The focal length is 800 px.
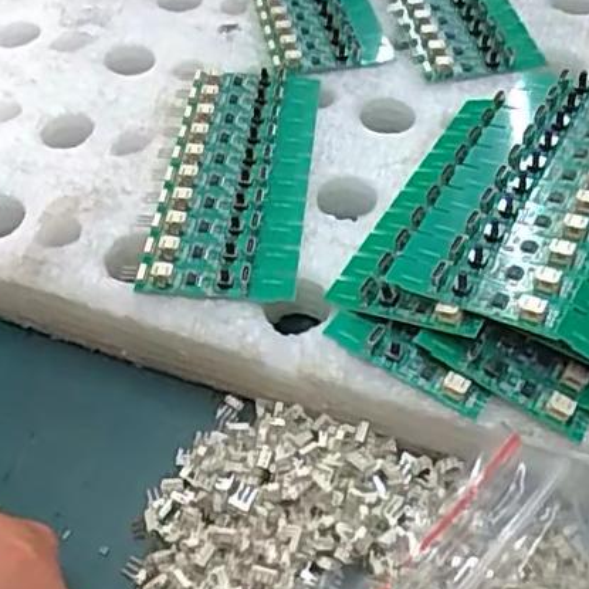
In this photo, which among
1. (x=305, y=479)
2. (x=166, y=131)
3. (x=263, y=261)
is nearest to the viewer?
(x=305, y=479)

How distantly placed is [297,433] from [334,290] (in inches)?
2.19

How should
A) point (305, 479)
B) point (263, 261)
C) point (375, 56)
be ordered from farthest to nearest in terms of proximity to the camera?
point (375, 56)
point (263, 261)
point (305, 479)

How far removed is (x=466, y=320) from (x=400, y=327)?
0.081 ft

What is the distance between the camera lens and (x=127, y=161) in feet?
1.17

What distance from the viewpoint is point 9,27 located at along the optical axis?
1.448ft

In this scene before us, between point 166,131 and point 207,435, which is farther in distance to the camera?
point 166,131

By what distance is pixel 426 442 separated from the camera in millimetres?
287

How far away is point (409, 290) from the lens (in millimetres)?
286

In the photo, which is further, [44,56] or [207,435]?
[44,56]

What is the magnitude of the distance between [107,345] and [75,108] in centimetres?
13.0

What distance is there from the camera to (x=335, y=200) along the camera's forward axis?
0.34 metres

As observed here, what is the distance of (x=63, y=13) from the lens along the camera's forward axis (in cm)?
43.9

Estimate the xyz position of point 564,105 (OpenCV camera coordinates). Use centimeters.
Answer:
(11.2, -7.8, 32.9)

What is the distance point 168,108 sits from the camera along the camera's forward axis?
0.38 meters

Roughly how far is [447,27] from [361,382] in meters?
0.23

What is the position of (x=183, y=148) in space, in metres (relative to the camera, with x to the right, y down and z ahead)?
(-0.050, -0.066, 0.356)

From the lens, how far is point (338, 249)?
1.061 ft

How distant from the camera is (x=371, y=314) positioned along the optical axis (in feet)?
0.97

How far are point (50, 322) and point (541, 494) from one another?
0.21m

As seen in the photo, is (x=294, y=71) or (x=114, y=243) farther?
(x=294, y=71)

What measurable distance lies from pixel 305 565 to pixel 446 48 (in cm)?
25.7

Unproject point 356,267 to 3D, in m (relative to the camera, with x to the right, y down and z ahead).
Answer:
(0.024, -0.011, 0.311)
